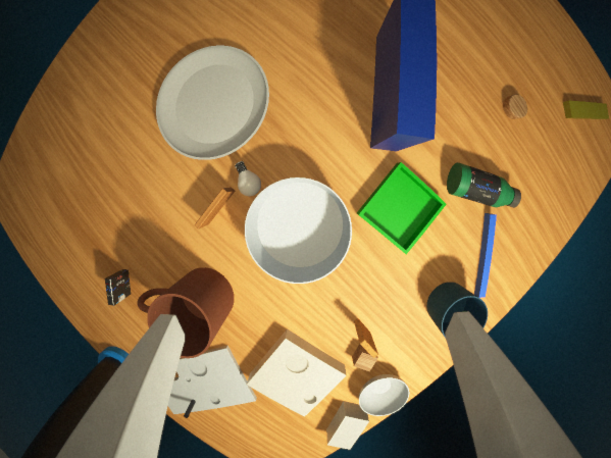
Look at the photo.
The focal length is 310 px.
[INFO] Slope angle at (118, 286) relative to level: 90 deg
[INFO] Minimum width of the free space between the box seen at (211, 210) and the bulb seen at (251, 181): 9 mm
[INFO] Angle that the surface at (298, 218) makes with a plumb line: 90 deg
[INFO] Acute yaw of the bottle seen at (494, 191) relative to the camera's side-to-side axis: 11 deg
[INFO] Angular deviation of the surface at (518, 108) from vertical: 89 deg
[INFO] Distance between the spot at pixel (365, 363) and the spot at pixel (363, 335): 71 mm
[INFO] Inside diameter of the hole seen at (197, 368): 36 mm
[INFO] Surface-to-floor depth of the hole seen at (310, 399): 8 mm
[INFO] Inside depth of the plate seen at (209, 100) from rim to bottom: 17 mm
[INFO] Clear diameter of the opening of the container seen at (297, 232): 127 mm
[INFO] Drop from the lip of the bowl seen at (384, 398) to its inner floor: 33 mm
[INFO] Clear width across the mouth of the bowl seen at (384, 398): 80 mm
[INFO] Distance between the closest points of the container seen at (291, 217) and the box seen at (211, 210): 37 mm
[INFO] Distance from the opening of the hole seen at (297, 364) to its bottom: 4 mm
